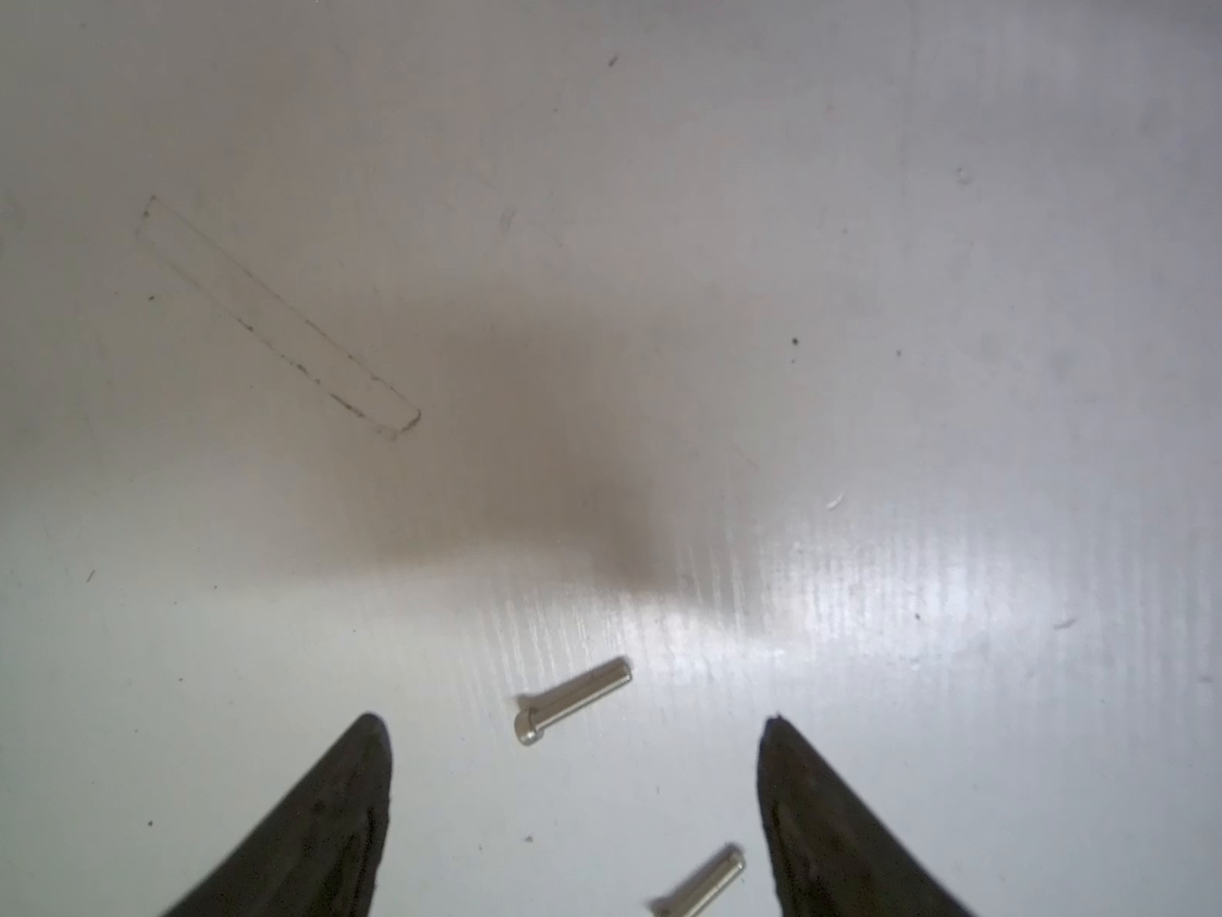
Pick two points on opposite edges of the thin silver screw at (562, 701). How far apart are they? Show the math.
Physical span ≈ 3.9 cm
Edges: (515, 732), (627, 660)
Span in the image = √((627 - 515)² + (732 - 660)²) = 133 px
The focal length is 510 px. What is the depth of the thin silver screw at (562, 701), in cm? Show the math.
Depth = focal length × physical span / span in the image = 510 × 3.9 / 133 = 15.0 cm
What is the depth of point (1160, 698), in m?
0.116
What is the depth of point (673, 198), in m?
0.114
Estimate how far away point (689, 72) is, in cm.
10.9
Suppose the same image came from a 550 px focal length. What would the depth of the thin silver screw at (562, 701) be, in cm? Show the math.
Depth = focal length × physical span / span in the image = 550 × 3.9 / 133 = 16.1 cm
